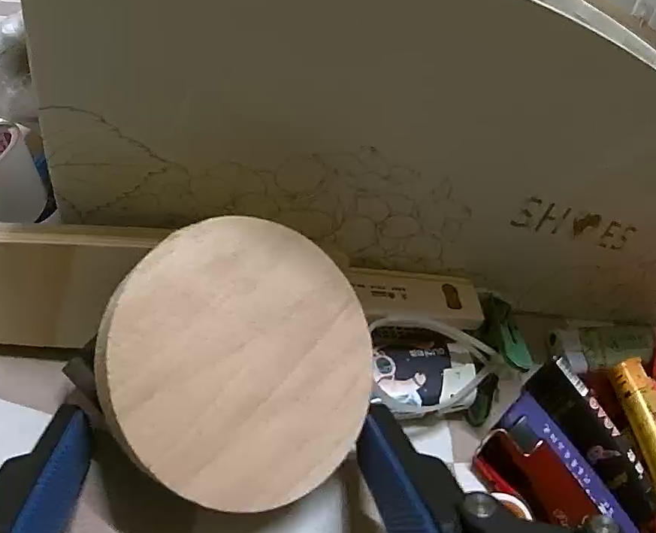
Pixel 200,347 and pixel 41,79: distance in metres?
Close to 0.078 metres.
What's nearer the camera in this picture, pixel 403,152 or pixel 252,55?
Pixel 252,55 is closest.
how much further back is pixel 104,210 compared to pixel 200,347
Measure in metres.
Around 0.039 metres deeper.
